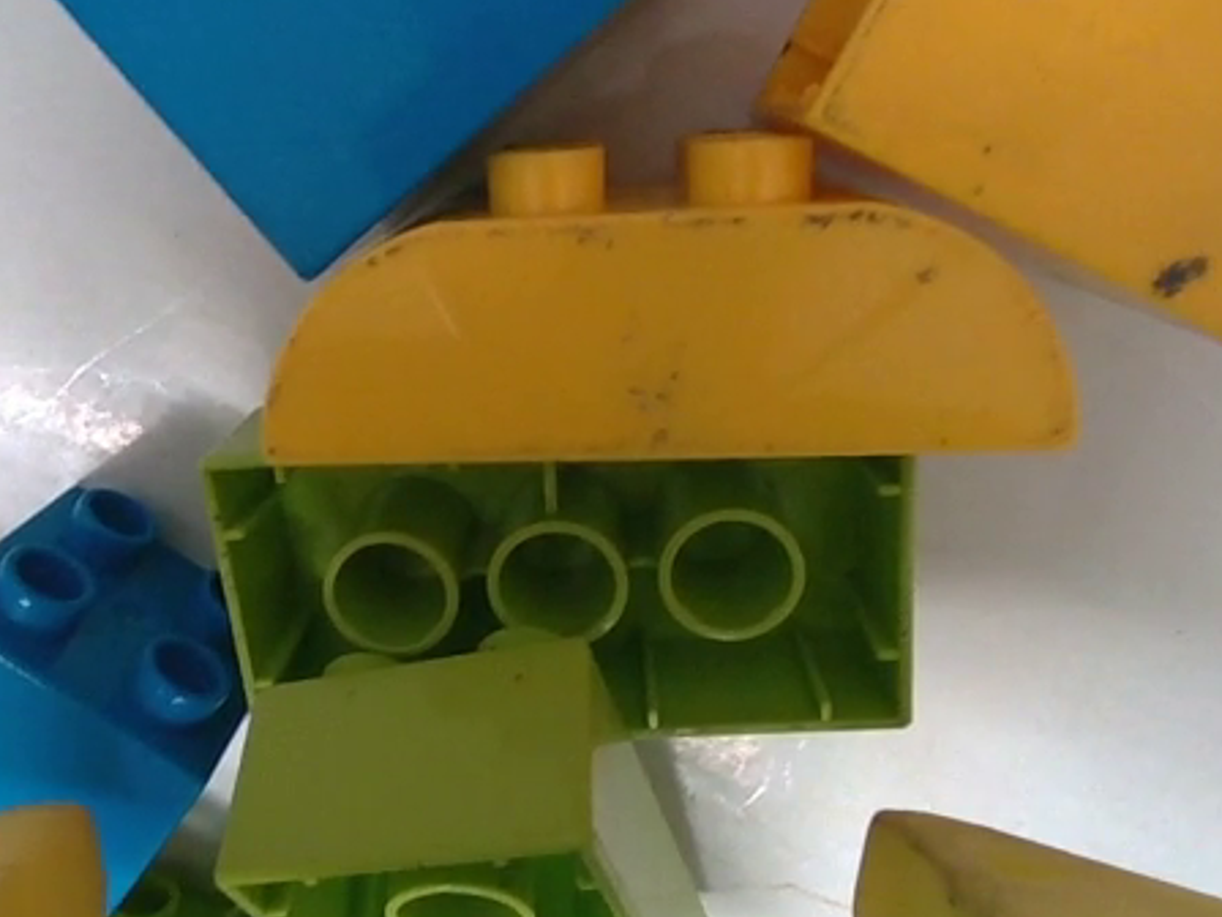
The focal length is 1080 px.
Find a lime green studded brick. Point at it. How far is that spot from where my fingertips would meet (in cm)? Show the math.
Where the fingertips would meet: pixel (482, 861), depth: about 9.4 cm
Lime green studded brick: pixel (735, 588), depth: about 10.2 cm
Ahead = object depth - fingertip depth = 10.2 - 9.4 = 0.8 cm
Right of the fingertips: about 2.4 cm
Down from the fingertips: about -2.3 cm
Straight-line distance = sqrt(ahead^2 + right^2 + down^2) = sqrt(0.8^2 + 2.4^2 + (-2.3)^2) = 3.4 cm
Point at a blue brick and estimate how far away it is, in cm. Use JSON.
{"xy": [64, 670], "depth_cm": 10.2}
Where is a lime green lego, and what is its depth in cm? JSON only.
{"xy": [451, 833], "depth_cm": 8.4}
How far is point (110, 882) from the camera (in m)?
0.106
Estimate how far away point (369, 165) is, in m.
0.081
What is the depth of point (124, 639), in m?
0.110
